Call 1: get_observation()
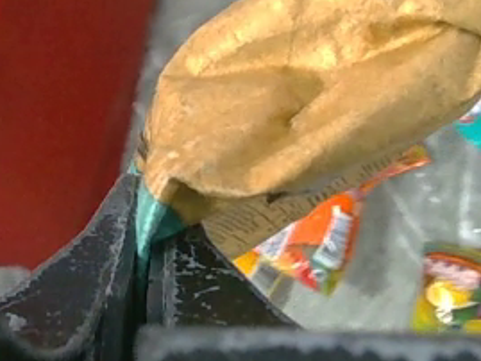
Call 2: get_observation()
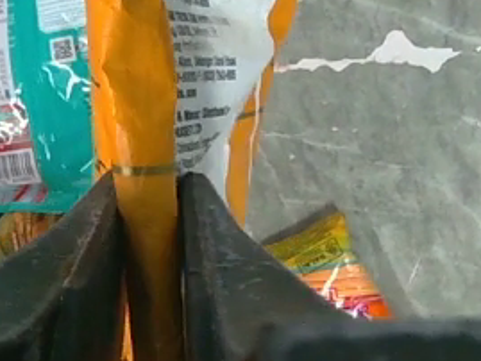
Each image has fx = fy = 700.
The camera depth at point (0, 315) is 7 centimetres.
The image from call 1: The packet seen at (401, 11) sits 12 centimetres from the camera.
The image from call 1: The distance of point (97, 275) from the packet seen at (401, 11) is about 7 centimetres.
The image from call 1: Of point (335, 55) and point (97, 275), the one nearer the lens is point (97, 275).
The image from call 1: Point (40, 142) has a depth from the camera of 46 centimetres.
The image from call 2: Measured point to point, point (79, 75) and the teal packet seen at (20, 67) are 3 centimetres apart.
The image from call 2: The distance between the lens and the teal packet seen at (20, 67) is 33 centimetres.
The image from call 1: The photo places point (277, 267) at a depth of 50 centimetres.
